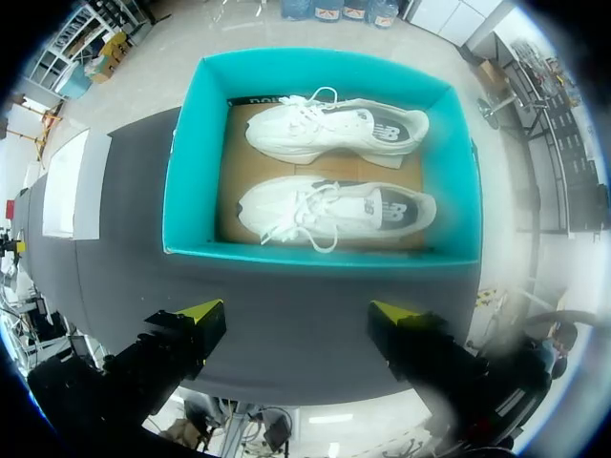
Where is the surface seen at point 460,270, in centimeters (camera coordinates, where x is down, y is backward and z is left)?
(9.1, -34.9, -37.5)

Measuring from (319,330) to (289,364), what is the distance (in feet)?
0.34

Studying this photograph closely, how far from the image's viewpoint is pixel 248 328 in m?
0.35

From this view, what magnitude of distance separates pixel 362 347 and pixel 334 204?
30.4 centimetres

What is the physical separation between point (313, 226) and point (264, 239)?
0.07 metres

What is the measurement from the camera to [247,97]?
311 mm

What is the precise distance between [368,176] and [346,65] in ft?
0.65

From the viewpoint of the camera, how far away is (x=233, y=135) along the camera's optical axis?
333mm

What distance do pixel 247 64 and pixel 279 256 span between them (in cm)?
28.3

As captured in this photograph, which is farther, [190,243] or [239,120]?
[239,120]

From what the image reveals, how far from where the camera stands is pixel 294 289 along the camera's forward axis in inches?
13.73

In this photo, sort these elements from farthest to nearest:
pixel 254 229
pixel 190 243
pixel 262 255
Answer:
pixel 254 229 → pixel 190 243 → pixel 262 255

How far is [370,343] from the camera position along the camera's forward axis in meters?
0.35

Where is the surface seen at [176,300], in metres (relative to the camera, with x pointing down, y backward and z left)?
(0.144, -0.348, 0.257)

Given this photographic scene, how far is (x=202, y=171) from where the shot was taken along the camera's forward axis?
271 mm

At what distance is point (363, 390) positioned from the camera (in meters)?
0.35

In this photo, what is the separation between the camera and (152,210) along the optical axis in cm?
34.6

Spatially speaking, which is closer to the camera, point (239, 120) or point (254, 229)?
point (254, 229)

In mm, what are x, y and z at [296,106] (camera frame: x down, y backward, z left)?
(-187, -260, 4)

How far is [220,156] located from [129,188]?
0.26 meters

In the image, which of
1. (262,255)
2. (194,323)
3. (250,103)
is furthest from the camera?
(250,103)

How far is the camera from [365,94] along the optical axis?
283 mm
